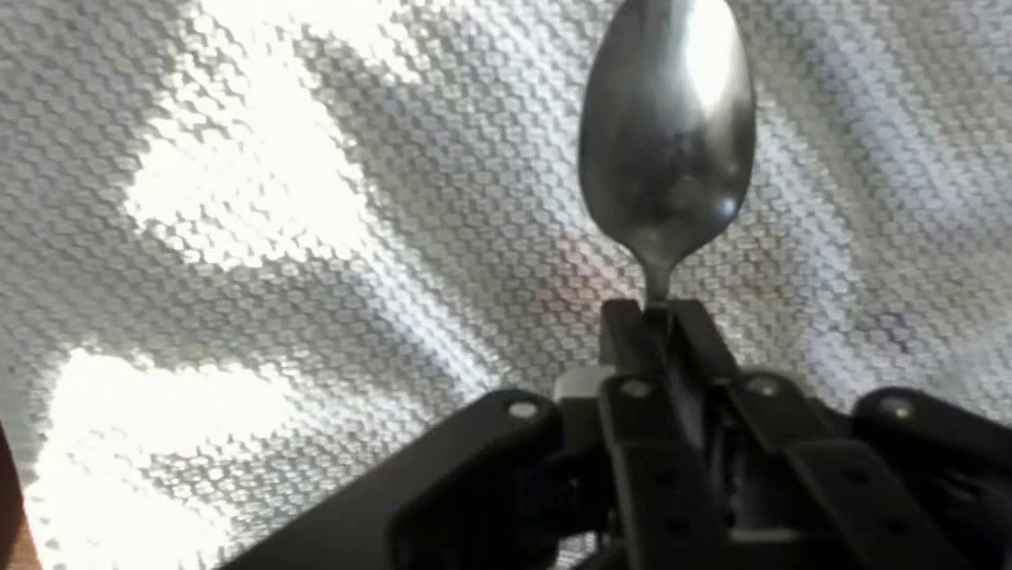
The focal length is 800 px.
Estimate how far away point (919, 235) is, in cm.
21.9
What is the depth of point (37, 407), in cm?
20.6
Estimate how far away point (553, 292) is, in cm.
21.1
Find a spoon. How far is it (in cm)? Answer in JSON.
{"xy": [667, 111], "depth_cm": 15.2}
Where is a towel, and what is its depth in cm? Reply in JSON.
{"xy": [463, 149], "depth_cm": 19.6}
